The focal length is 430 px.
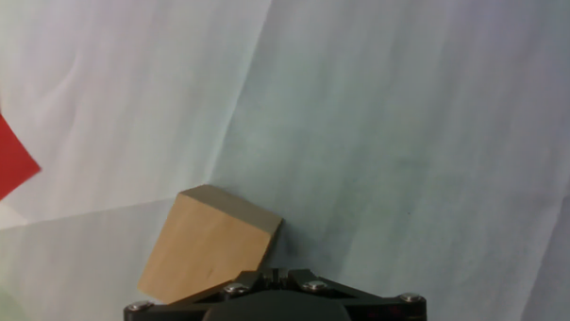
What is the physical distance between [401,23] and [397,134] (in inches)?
2.90

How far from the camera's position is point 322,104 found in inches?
11.34

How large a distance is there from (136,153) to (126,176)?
0.056 ft

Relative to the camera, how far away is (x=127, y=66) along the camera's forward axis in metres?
0.29

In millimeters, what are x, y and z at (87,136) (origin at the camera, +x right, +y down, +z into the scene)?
(-137, -17, 297)

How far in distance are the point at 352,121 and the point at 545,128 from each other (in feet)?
0.41

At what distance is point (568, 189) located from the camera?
0.28 m

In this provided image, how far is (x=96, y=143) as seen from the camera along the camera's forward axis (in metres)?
0.30

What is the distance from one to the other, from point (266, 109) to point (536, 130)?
0.18m

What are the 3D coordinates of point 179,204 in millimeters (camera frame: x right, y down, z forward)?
(-54, 22, 218)

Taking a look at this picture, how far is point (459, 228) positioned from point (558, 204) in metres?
0.07

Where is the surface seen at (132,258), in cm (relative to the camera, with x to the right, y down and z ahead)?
(-10.6, 6.8, 29.8)

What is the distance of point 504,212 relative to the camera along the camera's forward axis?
0.28m

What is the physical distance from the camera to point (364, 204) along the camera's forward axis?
0.29 m

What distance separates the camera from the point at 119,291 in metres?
0.30

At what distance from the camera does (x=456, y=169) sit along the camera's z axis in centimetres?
28.4

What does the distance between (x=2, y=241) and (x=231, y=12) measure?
0.23m

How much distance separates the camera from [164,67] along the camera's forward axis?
0.960 feet
